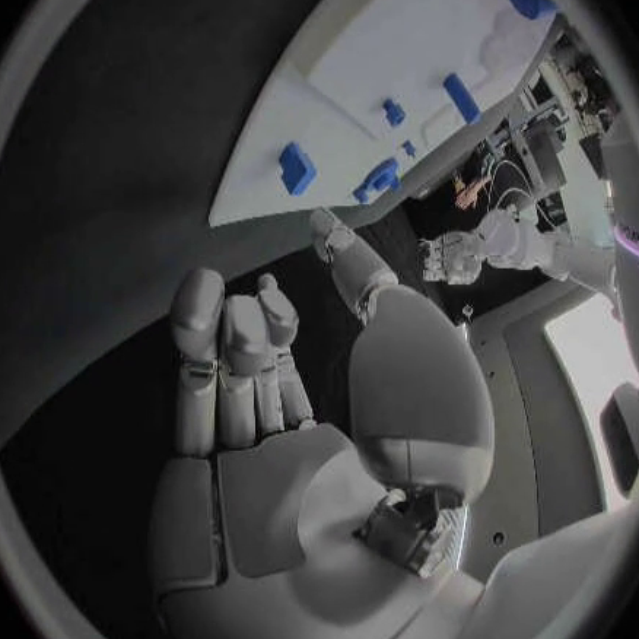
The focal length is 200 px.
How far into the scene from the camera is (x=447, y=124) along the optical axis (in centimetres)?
19.9

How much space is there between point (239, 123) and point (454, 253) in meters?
0.49

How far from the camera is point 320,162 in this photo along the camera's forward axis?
15.6 centimetres

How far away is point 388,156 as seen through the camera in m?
0.23

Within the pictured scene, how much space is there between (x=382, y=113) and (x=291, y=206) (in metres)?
0.12

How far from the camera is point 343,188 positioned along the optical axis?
0.818 ft

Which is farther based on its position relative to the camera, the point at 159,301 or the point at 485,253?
the point at 485,253

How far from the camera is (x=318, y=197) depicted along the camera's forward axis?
22.7 centimetres

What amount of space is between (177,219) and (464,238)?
0.54m

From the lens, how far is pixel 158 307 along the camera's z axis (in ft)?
0.58

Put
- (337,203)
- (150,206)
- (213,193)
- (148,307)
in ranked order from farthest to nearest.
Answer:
(337,203)
(148,307)
(213,193)
(150,206)

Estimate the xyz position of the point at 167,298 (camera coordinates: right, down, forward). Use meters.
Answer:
(-0.170, -0.018, 0.178)

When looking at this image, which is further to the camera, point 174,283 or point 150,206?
point 174,283

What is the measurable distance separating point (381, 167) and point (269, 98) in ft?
0.71

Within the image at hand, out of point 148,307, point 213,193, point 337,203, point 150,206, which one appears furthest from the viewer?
point 337,203

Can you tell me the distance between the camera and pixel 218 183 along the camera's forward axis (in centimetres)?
11.0

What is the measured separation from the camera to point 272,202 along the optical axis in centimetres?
17.0

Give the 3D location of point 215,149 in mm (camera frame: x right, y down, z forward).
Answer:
(-59, -77, 86)

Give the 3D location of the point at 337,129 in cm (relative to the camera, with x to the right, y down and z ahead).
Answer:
(1.5, -11.9, 12.5)

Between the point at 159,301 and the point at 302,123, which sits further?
the point at 159,301

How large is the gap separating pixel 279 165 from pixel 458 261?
44.5 centimetres

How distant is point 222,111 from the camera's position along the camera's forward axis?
0.224ft

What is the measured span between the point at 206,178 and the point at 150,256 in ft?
0.22
